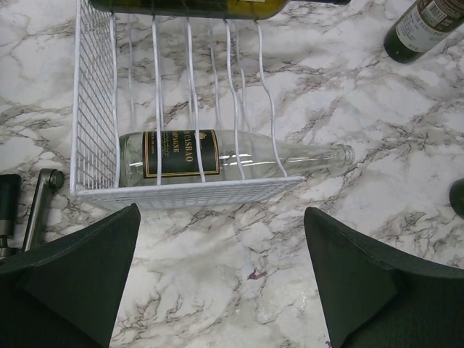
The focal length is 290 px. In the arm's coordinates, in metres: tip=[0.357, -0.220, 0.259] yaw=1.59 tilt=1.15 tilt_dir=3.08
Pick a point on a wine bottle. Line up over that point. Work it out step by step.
Wine bottle: pixel (139, 146)
Going straight down, the gripper lands at: (197, 239)
Gap right in the picture ≈ -0.068 m
Gap up in the picture ≈ 0.090 m
Picture right, in the arm's axes = (cos(yaw), sin(yaw)) = (cos(1.59), sin(1.59)) = (-0.019, 1.000)
Picture up, in the arm's axes = (-sin(yaw), cos(yaw)) = (-1.000, -0.019)
Move = gap right · picture right + gap up · picture up = -0.068 · (-0.019, 1.000) + 0.090 · (-1.000, -0.019) = (-0.089, -0.070) m
New position = tip + move = (0.357, -0.220) + (-0.089, -0.070) = (0.268, -0.290) m
Distance to move = √((-0.089)² + (-0.070)²) = 0.113 m
Lined up to begin with (within 0.02 m)? 0.113 ≥ 0.02, so no
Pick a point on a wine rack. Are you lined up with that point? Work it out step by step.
Wine rack: pixel (96, 164)
Going straight down, the gripper lands at: (197, 239)
Gap right in the picture ≈ -0.110 m
Gap up in the picture ≈ 0.068 m
Picture right, in the arm's axes = (cos(yaw), sin(yaw)) = (cos(1.59), sin(1.59)) = (-0.019, 1.000)
Picture up, in the arm's axes = (-sin(yaw), cos(yaw)) = (-1.000, -0.019)
Move = gap right · picture right + gap up · picture up = -0.110 · (-0.019, 1.000) + 0.068 · (-1.000, -0.019) = (-0.066, -0.111) m
New position = tip + move = (0.357, -0.220) + (-0.066, -0.111) = (0.291, -0.331) m
Distance to move = √((-0.066)² + (-0.111)²) = 0.129 m
Lined up (within 0.02 m)? 0.129 ≥ 0.02, so no
